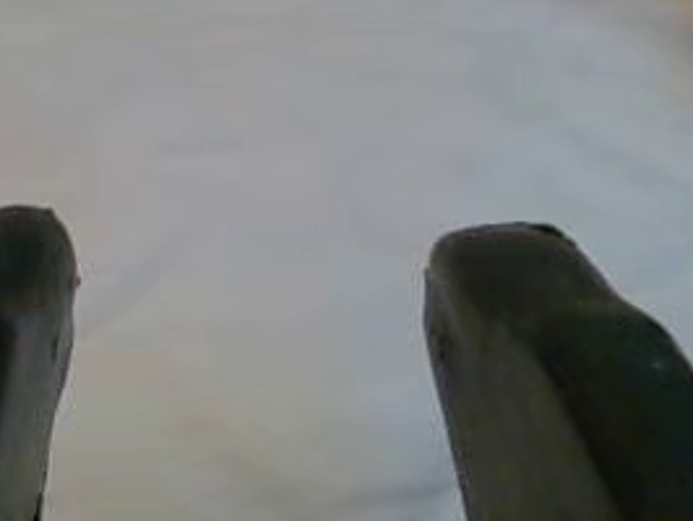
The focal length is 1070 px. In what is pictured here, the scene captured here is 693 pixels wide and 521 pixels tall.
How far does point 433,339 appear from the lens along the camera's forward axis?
0.361 ft

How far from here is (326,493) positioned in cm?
32.9

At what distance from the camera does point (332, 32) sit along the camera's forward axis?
19.87 inches

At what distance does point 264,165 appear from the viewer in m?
0.426

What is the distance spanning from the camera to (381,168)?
16.65 inches

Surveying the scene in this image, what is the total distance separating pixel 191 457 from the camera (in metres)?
0.330

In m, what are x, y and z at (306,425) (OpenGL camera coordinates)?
(-0.013, -0.052, -0.339)

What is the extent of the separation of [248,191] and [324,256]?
0.158 feet

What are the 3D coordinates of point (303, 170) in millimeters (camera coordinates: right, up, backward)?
(-18, 35, -424)

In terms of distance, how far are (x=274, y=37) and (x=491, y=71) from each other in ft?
0.342

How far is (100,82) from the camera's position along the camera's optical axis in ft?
1.573

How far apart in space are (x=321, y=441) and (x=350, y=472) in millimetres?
13

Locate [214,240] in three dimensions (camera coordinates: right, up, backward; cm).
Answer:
(-4.9, 0.7, -39.2)

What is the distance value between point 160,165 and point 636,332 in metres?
0.364

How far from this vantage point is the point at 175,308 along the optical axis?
367 mm

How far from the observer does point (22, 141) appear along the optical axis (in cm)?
44.3
